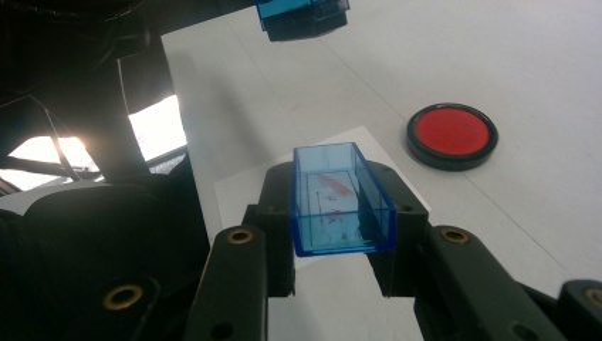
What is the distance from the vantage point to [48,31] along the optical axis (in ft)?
0.966

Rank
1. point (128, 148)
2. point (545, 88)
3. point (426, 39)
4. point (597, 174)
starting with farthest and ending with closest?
1. point (128, 148)
2. point (426, 39)
3. point (545, 88)
4. point (597, 174)

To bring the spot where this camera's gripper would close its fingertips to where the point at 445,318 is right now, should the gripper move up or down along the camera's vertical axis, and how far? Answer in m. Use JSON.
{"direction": "down", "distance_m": 0.023}

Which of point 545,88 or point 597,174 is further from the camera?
point 545,88

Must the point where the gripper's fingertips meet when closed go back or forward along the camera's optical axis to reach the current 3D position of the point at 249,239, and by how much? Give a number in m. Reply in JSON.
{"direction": "back", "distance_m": 0.042}

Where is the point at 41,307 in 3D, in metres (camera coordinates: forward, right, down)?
(0.185, -0.156, 0.083)

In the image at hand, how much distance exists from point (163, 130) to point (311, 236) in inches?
55.42

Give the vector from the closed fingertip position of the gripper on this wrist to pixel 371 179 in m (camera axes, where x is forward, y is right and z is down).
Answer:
(-0.020, 0.012, -0.004)

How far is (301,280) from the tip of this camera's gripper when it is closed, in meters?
0.116

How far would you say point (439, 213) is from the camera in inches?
8.67

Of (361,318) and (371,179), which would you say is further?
(361,318)

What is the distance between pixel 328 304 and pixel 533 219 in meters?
0.148

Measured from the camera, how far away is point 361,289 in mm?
196

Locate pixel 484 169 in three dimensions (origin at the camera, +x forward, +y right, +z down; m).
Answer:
(0.237, 0.143, 0.000)

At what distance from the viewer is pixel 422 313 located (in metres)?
0.073

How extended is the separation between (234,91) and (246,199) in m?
0.158

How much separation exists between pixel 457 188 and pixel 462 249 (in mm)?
184

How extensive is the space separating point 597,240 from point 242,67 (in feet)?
1.213

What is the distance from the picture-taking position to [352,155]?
12.5 centimetres

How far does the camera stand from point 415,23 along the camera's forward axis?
1.290 ft

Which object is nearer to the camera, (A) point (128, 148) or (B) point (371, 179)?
(B) point (371, 179)

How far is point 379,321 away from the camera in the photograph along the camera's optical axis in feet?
0.599

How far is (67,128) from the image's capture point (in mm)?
399

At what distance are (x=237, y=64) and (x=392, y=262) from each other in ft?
1.219

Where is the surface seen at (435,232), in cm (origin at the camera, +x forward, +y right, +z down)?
(7.3, 3.2, 1.5)

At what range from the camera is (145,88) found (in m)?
1.200

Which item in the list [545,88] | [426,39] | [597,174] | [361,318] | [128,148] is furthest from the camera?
[128,148]
